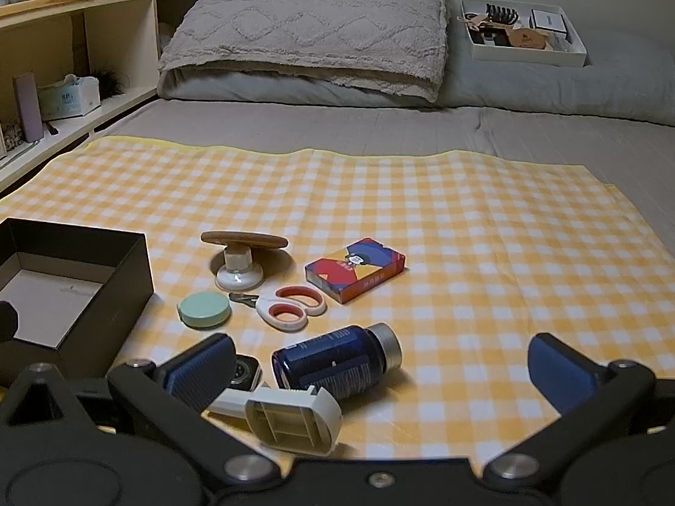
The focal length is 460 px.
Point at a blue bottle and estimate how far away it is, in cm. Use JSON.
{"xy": [335, 360], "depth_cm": 31.7}
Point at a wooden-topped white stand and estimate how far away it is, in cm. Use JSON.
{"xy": [240, 256], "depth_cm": 45.8}
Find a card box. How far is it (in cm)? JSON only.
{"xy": [355, 269], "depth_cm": 46.9}
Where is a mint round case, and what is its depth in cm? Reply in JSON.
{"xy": [203, 310], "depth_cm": 40.6}
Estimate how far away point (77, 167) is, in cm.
66.7
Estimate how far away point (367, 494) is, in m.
0.051
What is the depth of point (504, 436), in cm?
30.6
